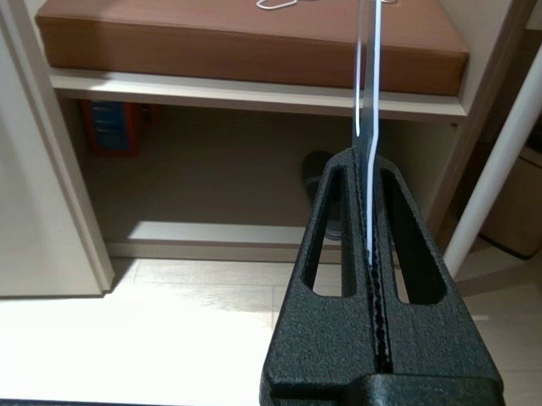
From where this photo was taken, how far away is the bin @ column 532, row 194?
94.0 centimeters.
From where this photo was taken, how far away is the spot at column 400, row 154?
108.5 centimeters.
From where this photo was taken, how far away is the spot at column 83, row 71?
75.1 centimeters.
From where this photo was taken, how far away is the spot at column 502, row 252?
105.8 centimeters.
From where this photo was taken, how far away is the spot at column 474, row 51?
69.6 centimeters.
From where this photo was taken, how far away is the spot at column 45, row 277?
89.6 centimeters.
